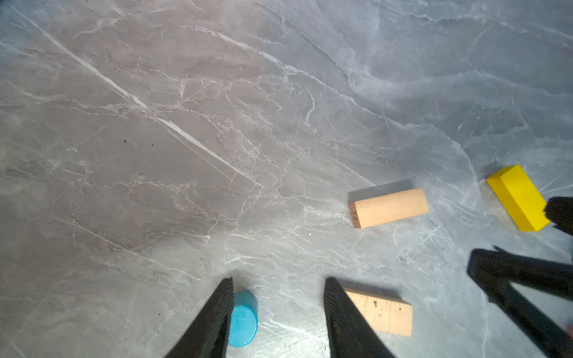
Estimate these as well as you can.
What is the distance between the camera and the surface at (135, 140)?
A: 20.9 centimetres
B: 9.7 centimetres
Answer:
A
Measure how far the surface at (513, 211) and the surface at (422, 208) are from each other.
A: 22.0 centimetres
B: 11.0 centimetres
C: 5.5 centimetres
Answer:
B
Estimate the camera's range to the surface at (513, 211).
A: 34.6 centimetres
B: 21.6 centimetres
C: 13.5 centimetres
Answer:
B
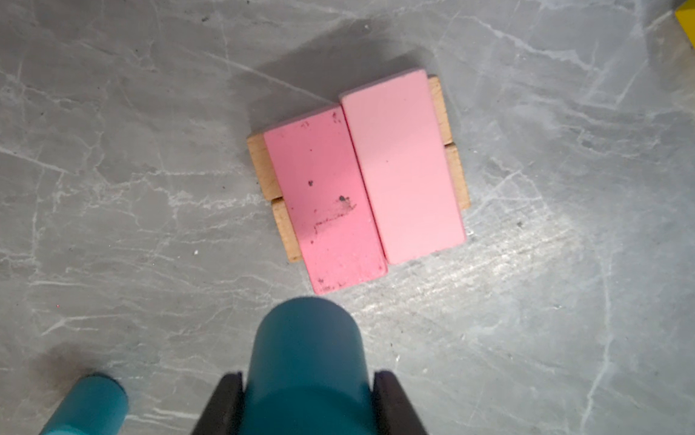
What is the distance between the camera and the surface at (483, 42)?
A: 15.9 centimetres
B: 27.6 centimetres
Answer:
A
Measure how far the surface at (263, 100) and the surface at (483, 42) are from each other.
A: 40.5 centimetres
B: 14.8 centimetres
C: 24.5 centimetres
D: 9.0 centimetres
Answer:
D
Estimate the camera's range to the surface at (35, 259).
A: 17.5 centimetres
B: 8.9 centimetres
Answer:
A
